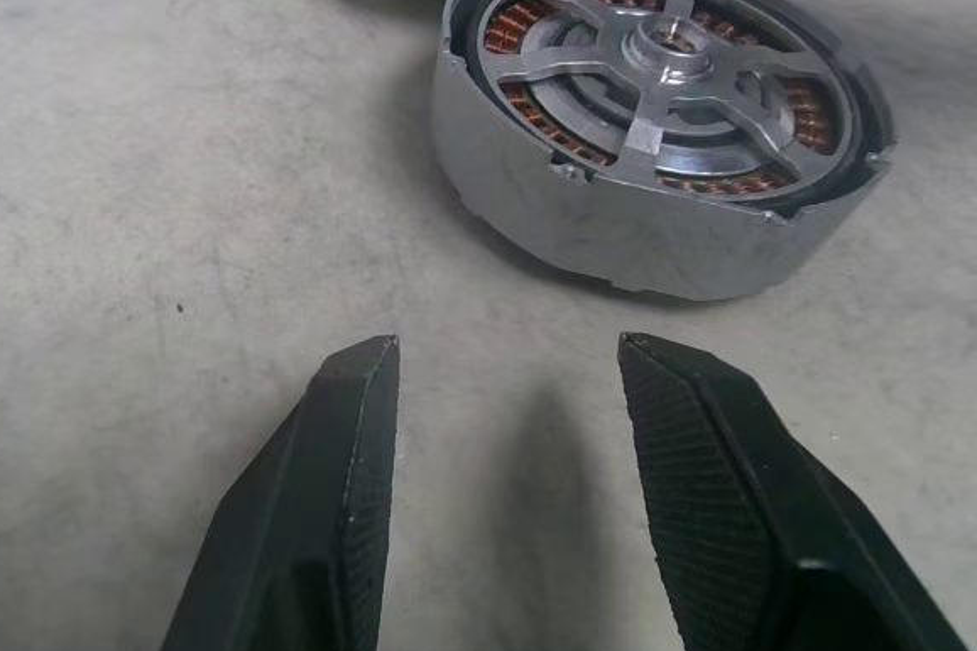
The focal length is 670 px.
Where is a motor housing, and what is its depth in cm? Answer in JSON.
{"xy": [639, 212], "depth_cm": 8.6}
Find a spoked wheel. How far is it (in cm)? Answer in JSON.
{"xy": [663, 78], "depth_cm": 12.8}
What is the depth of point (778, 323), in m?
0.10
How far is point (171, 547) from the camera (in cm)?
7.3
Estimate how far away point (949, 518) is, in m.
0.08
